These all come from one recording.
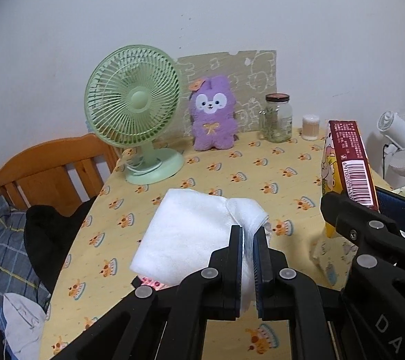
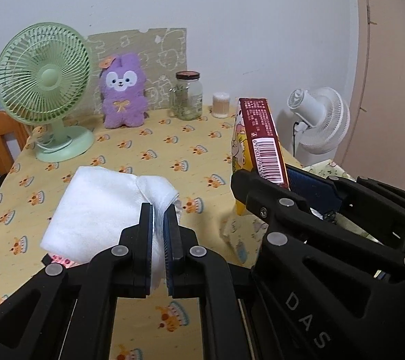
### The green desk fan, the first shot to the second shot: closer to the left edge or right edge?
Left edge.

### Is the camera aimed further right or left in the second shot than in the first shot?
Right.

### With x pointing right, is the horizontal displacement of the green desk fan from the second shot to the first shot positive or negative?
Positive.

